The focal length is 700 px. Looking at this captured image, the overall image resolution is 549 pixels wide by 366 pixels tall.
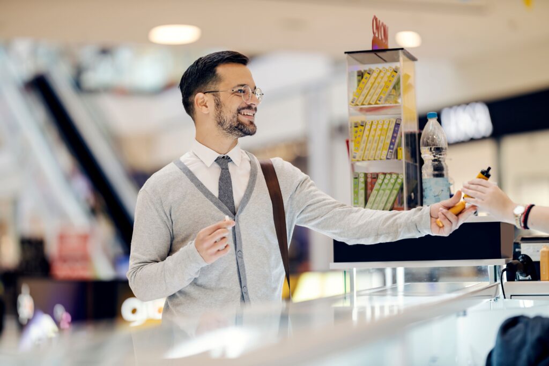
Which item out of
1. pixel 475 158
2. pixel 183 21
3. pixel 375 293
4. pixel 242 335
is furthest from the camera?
pixel 475 158

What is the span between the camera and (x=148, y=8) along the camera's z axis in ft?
21.9

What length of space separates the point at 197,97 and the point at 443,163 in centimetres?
107

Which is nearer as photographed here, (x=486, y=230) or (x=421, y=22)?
(x=486, y=230)

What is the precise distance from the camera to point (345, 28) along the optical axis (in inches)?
293

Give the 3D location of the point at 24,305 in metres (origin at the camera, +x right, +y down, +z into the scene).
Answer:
(-2.63, 1.29, 7.34)

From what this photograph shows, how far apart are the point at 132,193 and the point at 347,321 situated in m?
9.48

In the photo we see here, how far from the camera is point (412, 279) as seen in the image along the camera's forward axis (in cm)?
276

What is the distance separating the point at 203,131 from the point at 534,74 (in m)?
6.56

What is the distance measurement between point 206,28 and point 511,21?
322cm

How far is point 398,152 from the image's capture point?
9.59 feet

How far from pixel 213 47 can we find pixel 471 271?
239 inches

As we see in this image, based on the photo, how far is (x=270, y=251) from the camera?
2.52 metres

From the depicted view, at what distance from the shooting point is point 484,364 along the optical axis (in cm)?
193

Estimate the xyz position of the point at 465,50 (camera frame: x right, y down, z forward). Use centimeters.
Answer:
(234, -163, 856)

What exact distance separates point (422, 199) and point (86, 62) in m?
9.74

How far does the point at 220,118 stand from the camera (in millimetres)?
2631

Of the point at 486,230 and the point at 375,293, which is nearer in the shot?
the point at 375,293

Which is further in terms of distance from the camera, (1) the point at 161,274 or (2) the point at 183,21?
(2) the point at 183,21

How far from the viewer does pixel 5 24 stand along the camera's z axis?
7.07 meters

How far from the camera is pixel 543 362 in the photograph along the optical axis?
150 cm

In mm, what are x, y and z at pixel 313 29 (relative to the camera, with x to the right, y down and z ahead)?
(415, -1643, 7465)

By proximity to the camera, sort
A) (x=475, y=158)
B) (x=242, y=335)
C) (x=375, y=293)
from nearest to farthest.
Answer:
(x=242, y=335)
(x=375, y=293)
(x=475, y=158)
